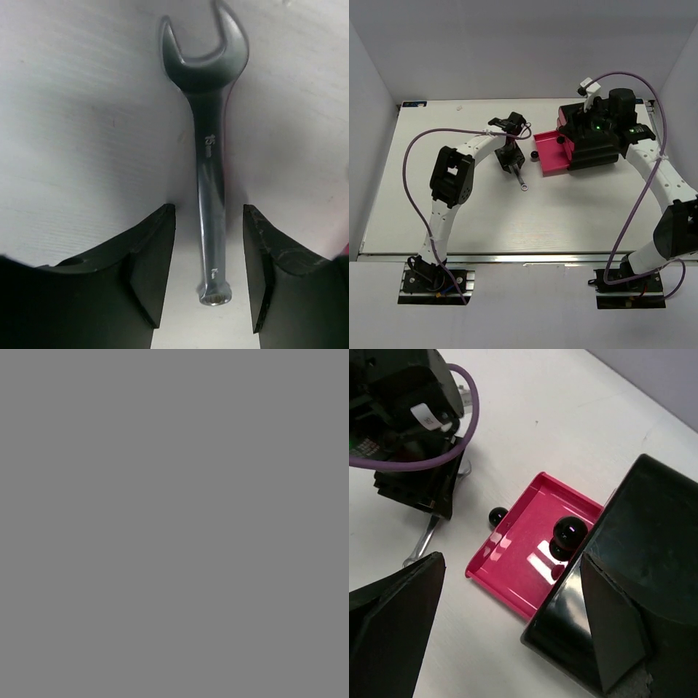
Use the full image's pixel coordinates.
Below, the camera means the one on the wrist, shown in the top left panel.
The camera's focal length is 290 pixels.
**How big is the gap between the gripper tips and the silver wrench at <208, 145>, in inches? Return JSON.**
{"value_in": 1.6}

